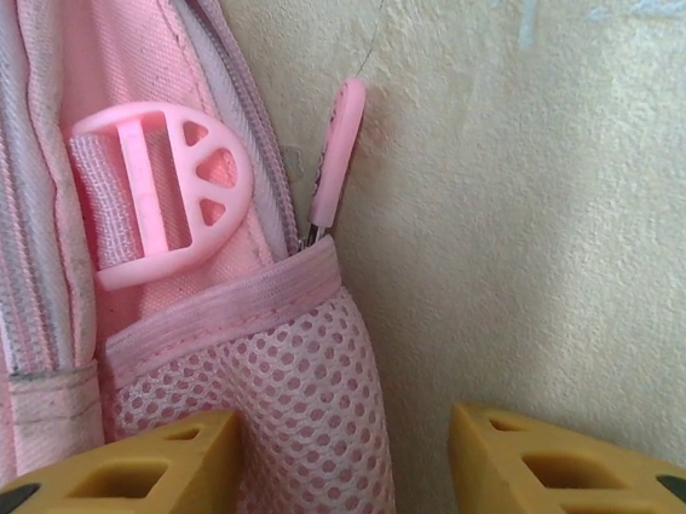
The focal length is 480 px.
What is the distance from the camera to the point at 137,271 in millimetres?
84

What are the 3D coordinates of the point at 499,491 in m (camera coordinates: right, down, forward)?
(0.022, 0.033, 0.067)

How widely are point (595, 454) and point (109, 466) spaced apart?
73mm

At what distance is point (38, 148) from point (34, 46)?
0.019 metres

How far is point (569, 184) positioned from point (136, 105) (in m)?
0.079

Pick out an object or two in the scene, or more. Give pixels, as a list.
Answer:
- pink mesh pocket (306, 426)

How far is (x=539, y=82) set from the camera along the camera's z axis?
0.081 meters

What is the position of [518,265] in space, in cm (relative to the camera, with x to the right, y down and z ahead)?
(3.2, 0.2, 8.6)

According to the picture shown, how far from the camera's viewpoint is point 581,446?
0.236 ft

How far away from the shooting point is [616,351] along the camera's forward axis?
79mm

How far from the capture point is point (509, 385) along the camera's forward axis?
3.53 inches

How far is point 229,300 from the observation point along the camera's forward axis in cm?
8.1

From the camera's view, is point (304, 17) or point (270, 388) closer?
point (270, 388)

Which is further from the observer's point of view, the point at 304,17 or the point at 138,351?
the point at 304,17

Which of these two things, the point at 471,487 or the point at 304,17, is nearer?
the point at 471,487

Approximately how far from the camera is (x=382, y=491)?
0.082m

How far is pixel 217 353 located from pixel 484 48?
72mm

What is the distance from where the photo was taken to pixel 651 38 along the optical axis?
0.235 feet
